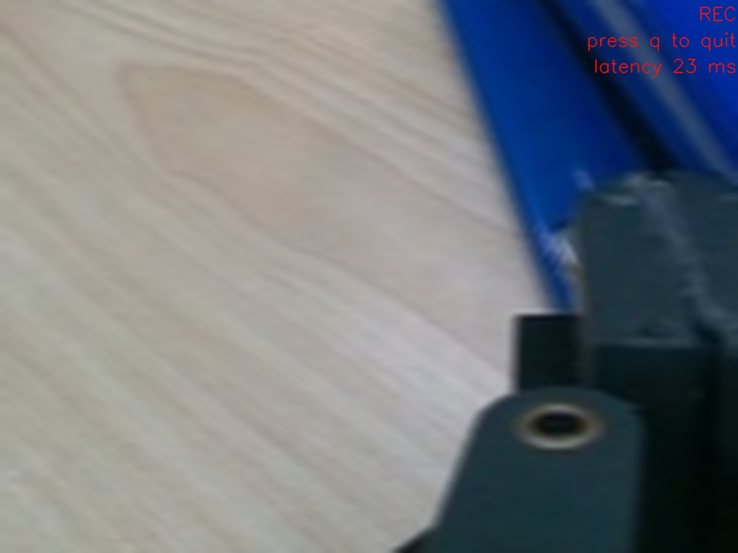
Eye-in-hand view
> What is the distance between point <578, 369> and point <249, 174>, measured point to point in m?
Around 0.115m.
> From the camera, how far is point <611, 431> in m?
Point <611, 431> sits about 0.070m away.
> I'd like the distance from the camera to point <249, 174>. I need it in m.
Depth: 0.190m.
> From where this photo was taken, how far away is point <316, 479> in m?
Point <316, 479> sits about 0.151m away.
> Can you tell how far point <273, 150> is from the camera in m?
Close to 0.193m.
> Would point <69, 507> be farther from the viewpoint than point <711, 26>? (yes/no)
Yes
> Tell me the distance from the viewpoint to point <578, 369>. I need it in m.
It's about 0.085m away.
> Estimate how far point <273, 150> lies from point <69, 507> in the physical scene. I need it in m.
Roughly 0.069m in a straight line.
